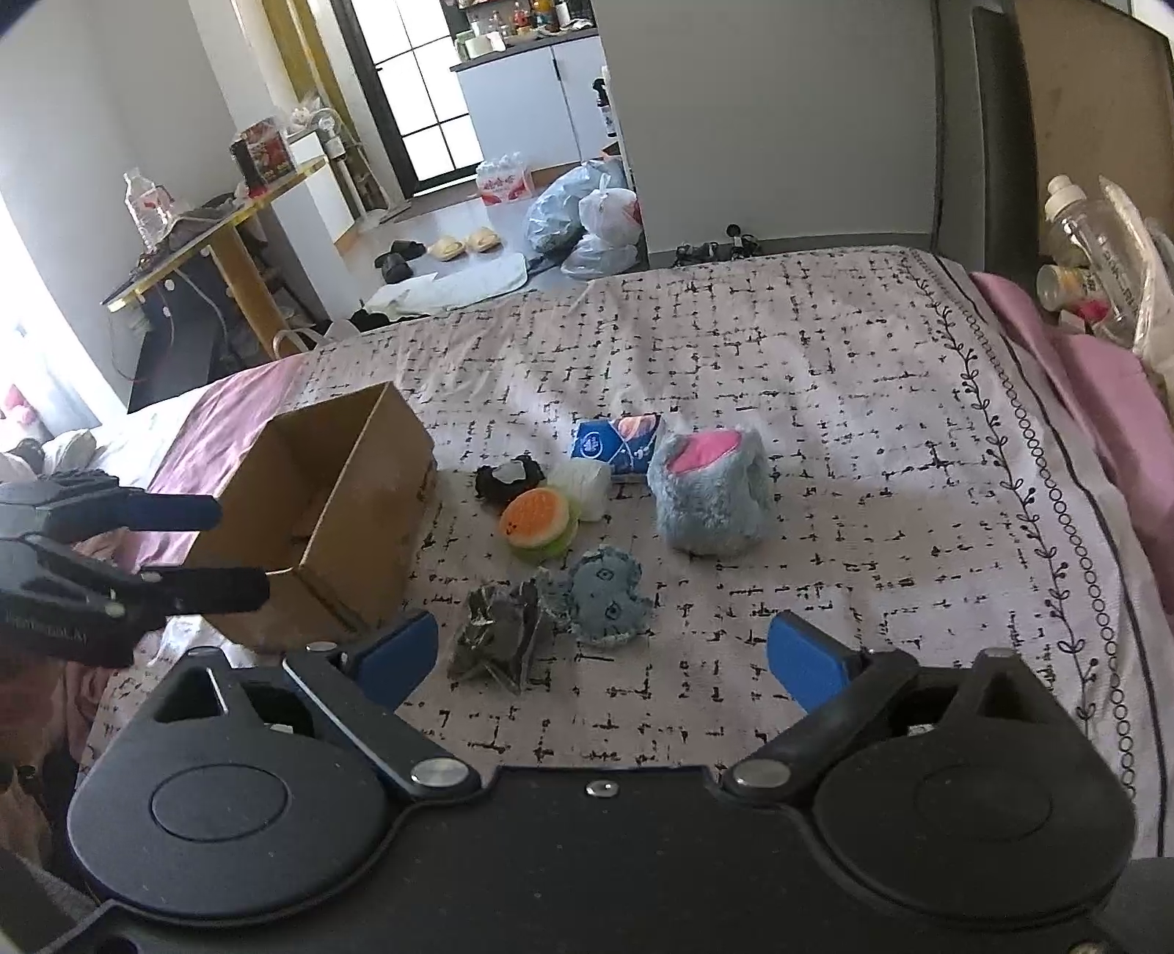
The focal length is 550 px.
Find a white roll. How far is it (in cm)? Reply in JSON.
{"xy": [588, 489], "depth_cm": 39.1}
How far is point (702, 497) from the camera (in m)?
0.324
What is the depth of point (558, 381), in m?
0.546
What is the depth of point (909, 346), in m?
0.444
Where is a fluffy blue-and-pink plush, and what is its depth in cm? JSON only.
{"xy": [712, 492], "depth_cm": 32.2}
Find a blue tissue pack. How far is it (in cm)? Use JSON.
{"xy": [621, 441], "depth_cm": 42.4}
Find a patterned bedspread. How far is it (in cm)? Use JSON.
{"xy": [808, 353], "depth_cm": 48.0}
